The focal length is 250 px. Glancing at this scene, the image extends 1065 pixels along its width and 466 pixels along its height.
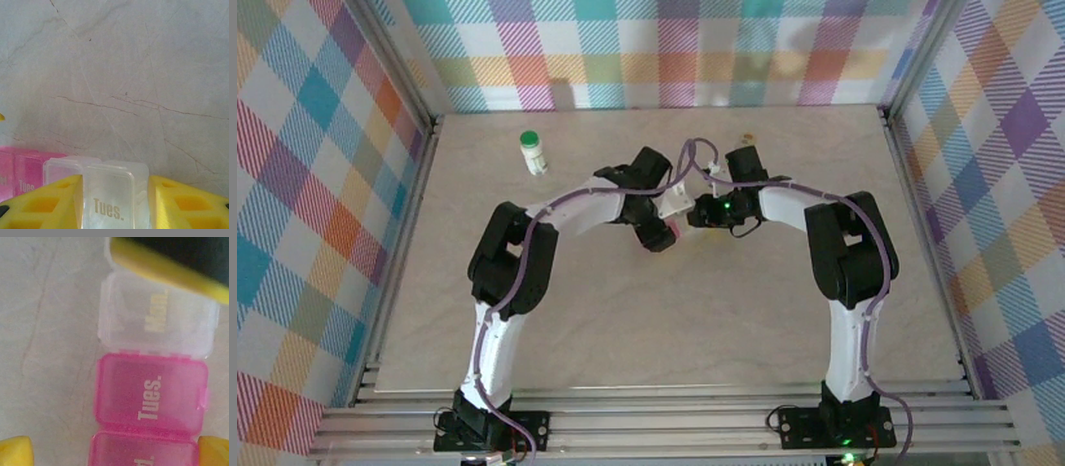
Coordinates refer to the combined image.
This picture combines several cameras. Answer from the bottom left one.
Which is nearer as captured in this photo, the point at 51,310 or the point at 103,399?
the point at 103,399

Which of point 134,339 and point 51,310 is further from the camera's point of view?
point 51,310

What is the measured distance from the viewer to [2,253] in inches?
4.51

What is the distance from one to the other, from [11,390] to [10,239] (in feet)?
0.232

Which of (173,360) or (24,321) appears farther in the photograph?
(24,321)

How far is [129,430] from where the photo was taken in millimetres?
92

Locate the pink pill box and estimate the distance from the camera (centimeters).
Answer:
[150, 399], 8.9 centimeters

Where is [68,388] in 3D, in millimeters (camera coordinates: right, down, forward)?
(-21, 17, 115)

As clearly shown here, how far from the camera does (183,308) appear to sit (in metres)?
0.086

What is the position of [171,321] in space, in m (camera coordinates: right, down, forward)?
(0.020, -0.010, 0.086)

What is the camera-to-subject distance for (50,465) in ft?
0.388

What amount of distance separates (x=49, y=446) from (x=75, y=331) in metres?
0.056

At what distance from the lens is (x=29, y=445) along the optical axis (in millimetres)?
89

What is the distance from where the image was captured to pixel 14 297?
115 millimetres

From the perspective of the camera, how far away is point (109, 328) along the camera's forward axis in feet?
0.297

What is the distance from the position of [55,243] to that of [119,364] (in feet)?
0.212

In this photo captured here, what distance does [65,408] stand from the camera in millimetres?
116

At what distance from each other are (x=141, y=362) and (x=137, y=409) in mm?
17
